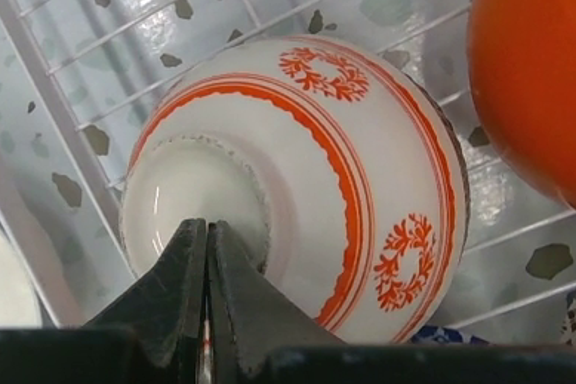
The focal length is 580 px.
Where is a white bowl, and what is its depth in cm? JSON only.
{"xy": [299, 140], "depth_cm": 14.6}
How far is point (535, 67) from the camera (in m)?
0.154
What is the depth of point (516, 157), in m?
0.181
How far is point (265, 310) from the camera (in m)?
0.088
